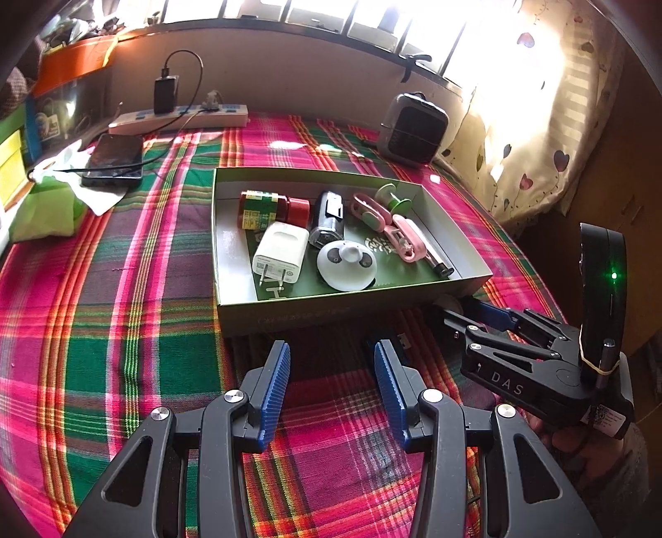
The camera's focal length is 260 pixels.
Operator: Would a gripper starting at the left edge of the image have less or more risk of hitting the white power strip @ 231,114 than one at the right edge?
Robot: more
Operator: Starting from the middle of the photo, should the arm slide left or right to avoid the white power strip @ 231,114?
Robot: right
